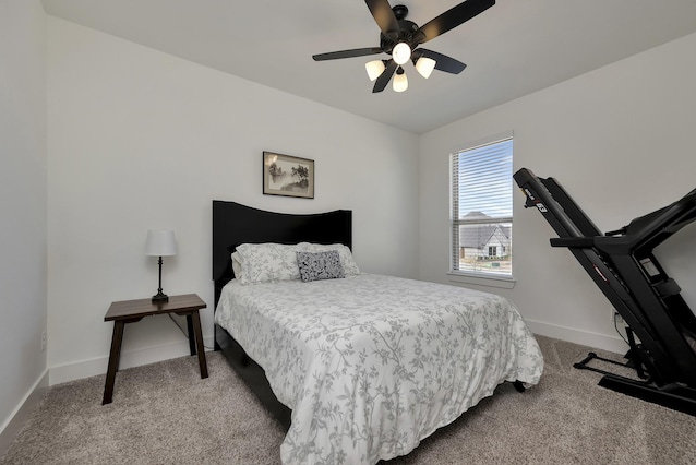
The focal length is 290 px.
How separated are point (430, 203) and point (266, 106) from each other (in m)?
2.59

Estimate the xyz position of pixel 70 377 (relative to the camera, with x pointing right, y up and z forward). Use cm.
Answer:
(-203, -106, 213)

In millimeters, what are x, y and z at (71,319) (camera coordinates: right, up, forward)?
(-2053, -645, 2157)

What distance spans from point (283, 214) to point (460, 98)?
2.40 m

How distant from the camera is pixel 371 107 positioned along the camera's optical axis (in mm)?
3578

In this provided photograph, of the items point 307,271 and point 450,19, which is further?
point 307,271

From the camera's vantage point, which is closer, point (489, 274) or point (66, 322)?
point (66, 322)

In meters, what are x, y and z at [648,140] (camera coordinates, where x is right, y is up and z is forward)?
(2.59, 0.79, 2.50)

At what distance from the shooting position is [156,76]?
250cm

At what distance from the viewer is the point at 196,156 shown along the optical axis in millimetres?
2670

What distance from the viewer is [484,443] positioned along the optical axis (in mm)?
1471

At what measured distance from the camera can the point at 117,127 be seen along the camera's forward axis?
2.33 metres

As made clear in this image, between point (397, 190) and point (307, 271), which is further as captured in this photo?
point (397, 190)

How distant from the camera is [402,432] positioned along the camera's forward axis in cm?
128

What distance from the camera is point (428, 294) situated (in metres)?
1.93

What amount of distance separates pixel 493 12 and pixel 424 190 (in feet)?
8.34

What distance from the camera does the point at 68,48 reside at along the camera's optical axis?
217 cm

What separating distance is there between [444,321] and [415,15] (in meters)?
2.04

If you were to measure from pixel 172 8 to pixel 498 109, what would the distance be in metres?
3.37

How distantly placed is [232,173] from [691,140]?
12.8 ft

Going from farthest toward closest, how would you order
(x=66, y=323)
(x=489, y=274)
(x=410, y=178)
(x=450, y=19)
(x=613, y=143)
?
1. (x=410, y=178)
2. (x=489, y=274)
3. (x=613, y=143)
4. (x=66, y=323)
5. (x=450, y=19)

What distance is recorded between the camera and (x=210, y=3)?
6.51 ft

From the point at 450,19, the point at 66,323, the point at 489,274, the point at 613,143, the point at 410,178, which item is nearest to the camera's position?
the point at 450,19
